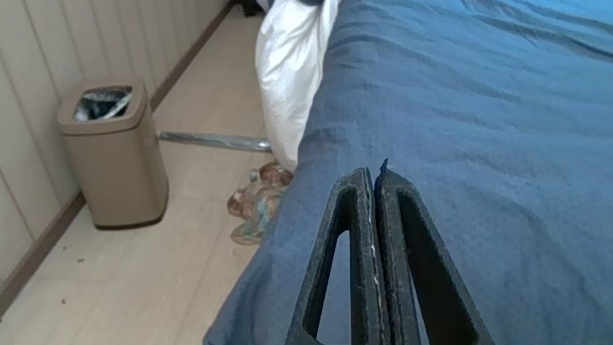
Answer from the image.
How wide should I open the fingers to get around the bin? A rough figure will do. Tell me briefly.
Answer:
Just about 16 cm.
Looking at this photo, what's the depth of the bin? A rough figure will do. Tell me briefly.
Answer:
95 cm or so.
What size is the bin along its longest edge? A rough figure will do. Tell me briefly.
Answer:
30 cm, roughly.
